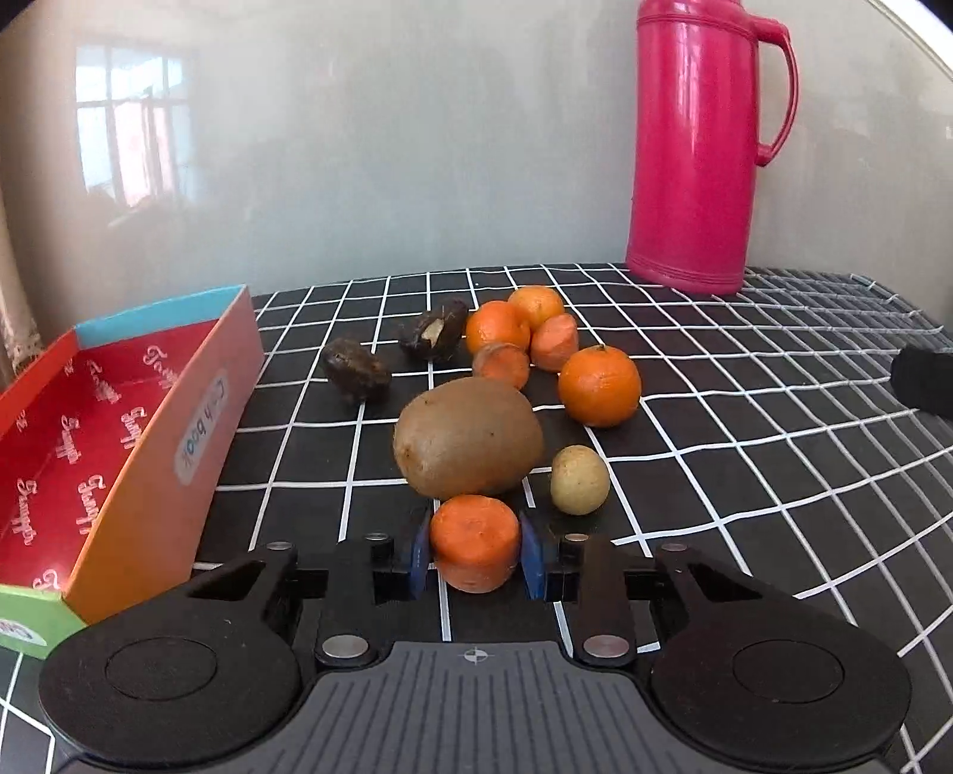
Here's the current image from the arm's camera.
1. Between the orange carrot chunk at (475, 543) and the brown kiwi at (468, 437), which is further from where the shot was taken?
the brown kiwi
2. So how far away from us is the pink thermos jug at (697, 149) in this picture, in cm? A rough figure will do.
32 cm
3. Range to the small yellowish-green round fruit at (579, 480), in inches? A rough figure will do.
6 in
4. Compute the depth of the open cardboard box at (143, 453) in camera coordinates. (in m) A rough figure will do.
0.12 m
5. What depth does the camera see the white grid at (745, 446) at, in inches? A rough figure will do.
8 in
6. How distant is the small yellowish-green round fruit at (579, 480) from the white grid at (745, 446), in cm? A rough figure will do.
11 cm
